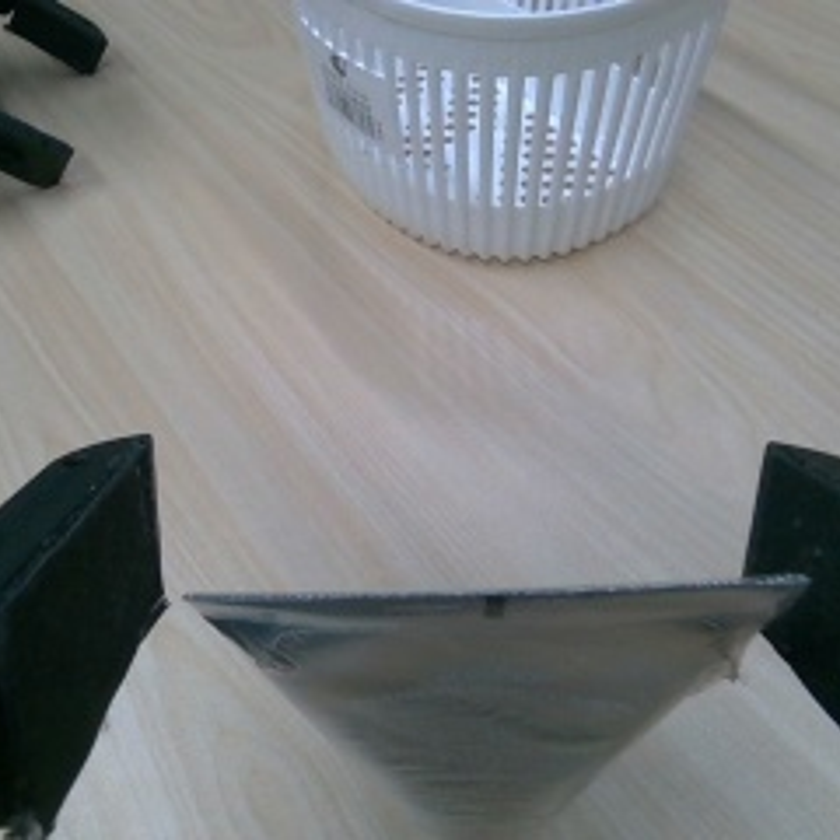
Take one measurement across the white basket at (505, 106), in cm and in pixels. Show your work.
Actual size ≈ 12.3 cm
Edge pixels: (327, 129), (680, 129)
Apparent size = 680 − 327 = 353 px
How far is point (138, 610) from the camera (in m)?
0.092
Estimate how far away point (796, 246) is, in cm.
27.8
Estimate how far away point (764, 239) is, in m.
0.281
